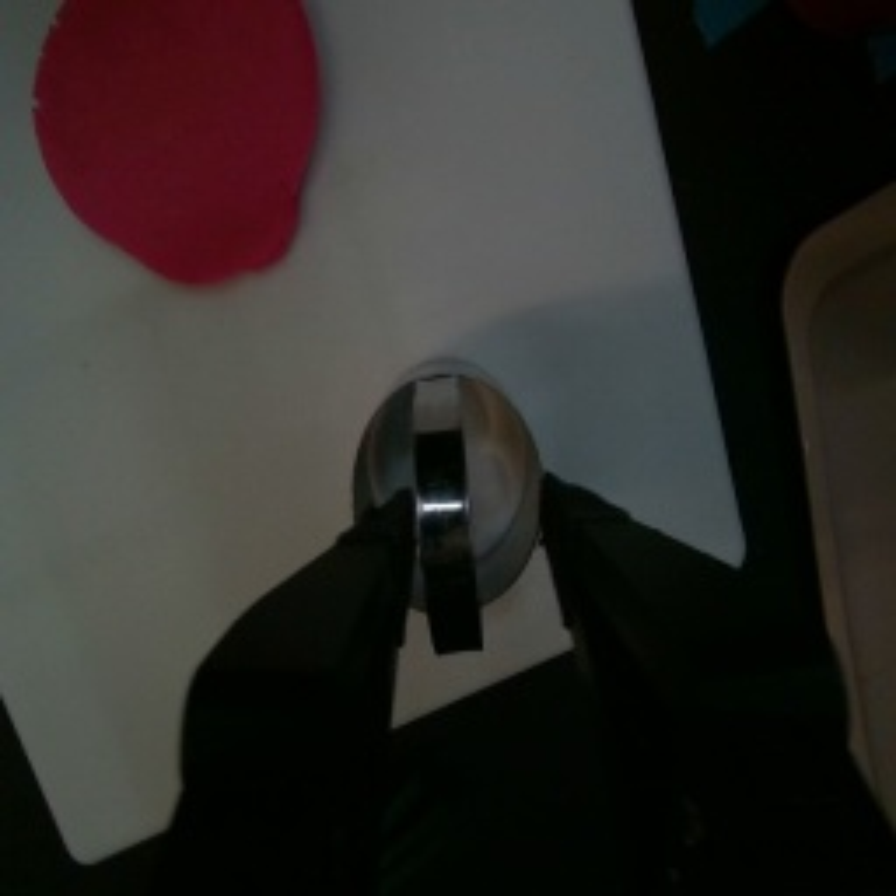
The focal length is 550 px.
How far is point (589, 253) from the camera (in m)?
0.181
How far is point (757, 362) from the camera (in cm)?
18.8
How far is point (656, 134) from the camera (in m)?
0.175
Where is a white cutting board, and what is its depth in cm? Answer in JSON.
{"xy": [530, 211], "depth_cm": 17.9}
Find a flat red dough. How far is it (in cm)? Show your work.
Pixel: (169, 134)
Endpoints: (40, 143), (313, 143)
Size in pixels = 313 - 40 = 273 px
Physical size ≈ 8.6 cm
Distance = focal length × physical size / size in pixels = 550 × 8.6 / 273 = 17.3 cm
